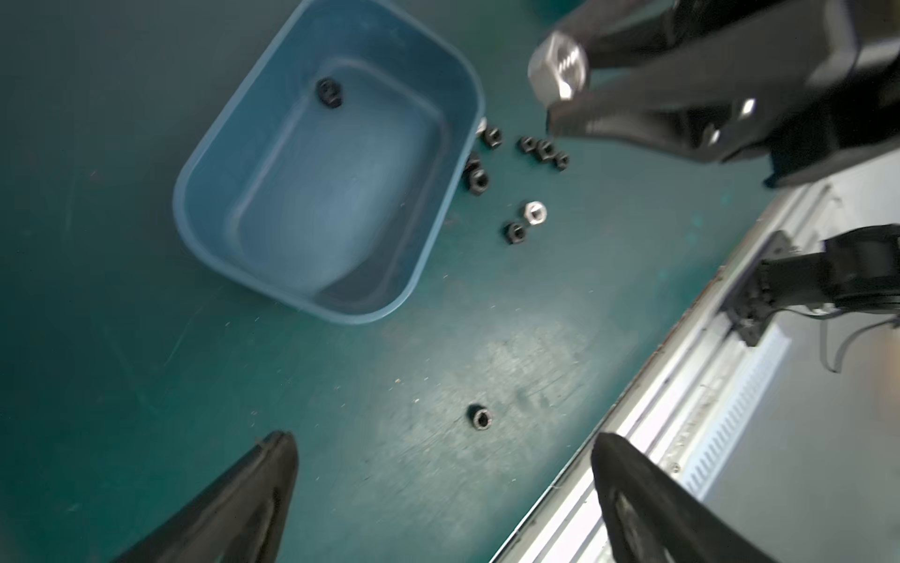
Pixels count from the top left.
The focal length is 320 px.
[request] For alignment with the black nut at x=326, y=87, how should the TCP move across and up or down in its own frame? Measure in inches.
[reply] It's 4.3in to the left and 3.9in up.
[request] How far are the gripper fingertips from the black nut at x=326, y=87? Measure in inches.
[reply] Distance is 12.1in.
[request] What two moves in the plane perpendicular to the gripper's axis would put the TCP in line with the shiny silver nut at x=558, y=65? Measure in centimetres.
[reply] Move 4.3cm to the right and 10.0cm up.
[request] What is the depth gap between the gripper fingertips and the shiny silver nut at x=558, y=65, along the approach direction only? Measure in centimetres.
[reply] Estimated 7.6cm.
